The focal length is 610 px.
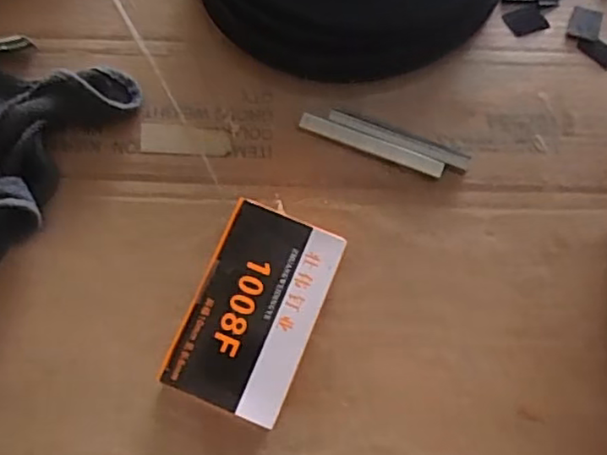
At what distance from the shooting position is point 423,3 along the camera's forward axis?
14.85 inches

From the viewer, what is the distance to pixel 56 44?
383 millimetres

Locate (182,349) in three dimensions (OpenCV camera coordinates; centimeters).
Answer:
(-6.0, 6.0, 30.1)

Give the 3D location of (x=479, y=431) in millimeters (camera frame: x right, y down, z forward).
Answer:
(94, 109, 326)

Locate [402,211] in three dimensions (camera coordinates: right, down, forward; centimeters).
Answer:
(5.8, -1.0, 36.0)

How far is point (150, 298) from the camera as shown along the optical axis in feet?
1.123

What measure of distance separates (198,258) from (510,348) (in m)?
0.182

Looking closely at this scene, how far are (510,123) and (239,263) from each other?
0.191 meters

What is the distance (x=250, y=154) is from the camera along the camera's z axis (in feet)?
1.204

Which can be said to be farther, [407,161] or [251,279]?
[407,161]

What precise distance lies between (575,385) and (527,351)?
3.1 centimetres

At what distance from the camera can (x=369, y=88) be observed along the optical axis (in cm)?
38.1

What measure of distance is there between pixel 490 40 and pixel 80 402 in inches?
12.87

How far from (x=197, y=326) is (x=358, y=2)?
0.219 metres

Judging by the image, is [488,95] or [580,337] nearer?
[580,337]

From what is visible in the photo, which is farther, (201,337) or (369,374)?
(369,374)

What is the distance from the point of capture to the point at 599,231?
1.201 ft

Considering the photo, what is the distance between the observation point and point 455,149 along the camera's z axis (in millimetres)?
372

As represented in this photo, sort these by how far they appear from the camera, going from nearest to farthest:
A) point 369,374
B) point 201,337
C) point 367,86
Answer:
point 201,337 < point 369,374 < point 367,86

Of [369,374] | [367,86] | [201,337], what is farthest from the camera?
[367,86]

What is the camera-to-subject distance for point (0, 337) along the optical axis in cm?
32.7

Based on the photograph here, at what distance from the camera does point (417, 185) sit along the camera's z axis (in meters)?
0.364

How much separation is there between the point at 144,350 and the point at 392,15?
9.61 inches
